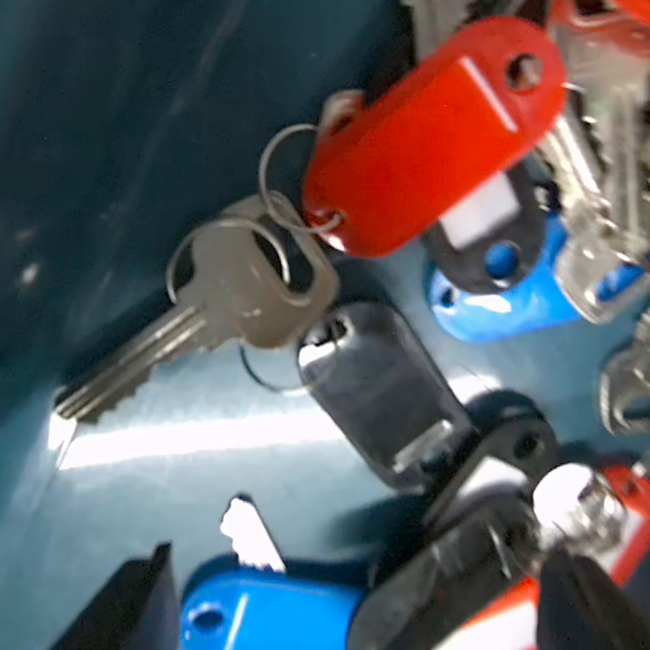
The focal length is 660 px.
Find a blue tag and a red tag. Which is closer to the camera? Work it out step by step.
Blue tag: at (265, 622), depth ≈ 13.4 cm
Red tag: at (416, 148), depth ≈ 10.3 cm
Depths: 10.3 < 13.4
Closer: red tag
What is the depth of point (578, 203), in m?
0.12
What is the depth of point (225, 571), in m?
0.13
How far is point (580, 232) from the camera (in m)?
0.12
